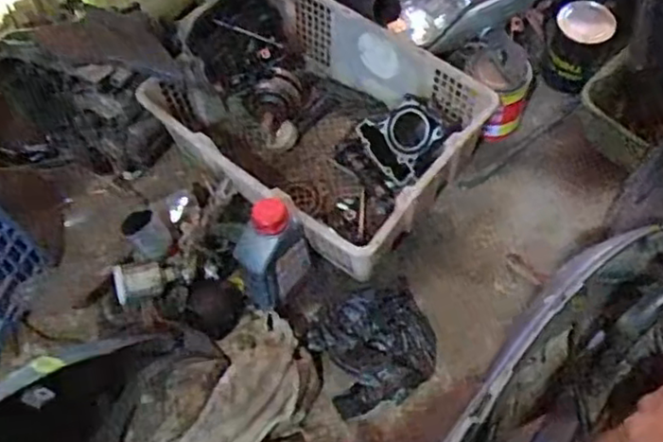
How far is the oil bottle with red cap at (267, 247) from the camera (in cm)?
96.1
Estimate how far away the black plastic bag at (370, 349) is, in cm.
96.6
